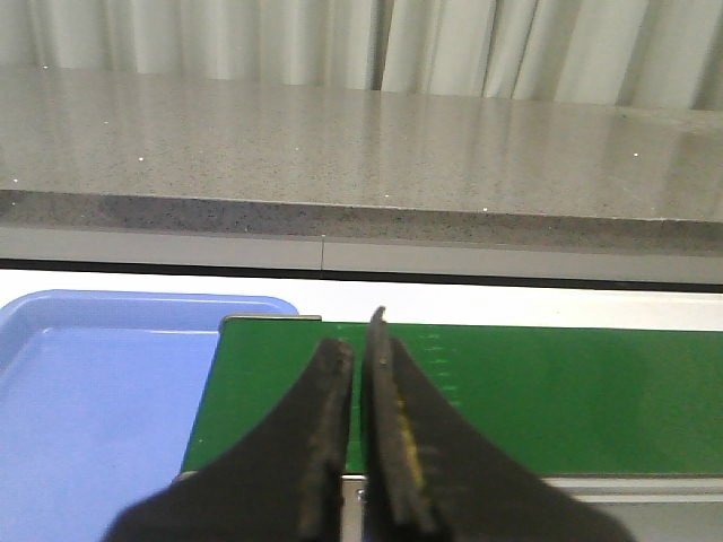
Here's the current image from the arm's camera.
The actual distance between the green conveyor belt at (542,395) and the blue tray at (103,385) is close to 0.343 meters.
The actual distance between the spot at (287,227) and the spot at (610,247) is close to 0.365 meters.
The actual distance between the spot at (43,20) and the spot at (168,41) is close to 0.235 meters.
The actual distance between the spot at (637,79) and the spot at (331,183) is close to 0.889 meters.
